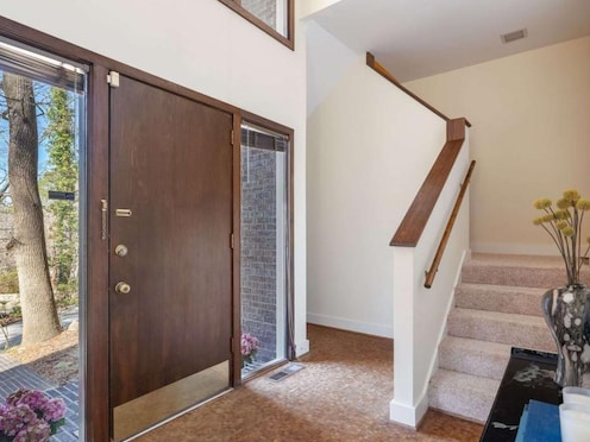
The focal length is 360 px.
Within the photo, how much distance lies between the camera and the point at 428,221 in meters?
2.28

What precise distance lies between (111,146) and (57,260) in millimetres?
650

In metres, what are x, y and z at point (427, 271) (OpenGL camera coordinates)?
(0.84, -0.32, -2.27)

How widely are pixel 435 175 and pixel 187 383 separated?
2229 mm

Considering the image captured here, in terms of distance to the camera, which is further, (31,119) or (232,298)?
(232,298)

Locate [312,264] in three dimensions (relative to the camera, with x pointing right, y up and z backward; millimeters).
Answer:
(216, -526, -4391)

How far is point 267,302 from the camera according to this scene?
308 centimetres

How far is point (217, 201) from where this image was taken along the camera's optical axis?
2.59 meters

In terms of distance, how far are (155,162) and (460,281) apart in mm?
2522

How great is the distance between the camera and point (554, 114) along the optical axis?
361 cm

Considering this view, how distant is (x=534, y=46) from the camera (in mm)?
3679

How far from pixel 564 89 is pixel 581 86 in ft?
0.45

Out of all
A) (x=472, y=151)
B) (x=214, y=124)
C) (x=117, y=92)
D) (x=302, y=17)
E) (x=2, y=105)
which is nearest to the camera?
(x=2, y=105)

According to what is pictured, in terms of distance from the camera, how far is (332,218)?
4.24 m

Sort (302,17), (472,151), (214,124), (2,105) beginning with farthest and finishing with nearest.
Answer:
(472,151) → (302,17) → (214,124) → (2,105)

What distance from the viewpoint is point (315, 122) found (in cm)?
437

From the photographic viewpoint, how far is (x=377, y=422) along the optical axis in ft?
7.05

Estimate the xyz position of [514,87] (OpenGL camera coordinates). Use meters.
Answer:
(2.37, 1.44, -3.85)

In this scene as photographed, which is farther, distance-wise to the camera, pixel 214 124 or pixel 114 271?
pixel 214 124

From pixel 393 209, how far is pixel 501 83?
6.11 feet

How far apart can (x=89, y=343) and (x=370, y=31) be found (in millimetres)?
3471

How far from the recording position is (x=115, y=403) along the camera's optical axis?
2012 millimetres

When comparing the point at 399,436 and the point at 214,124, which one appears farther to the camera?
the point at 214,124
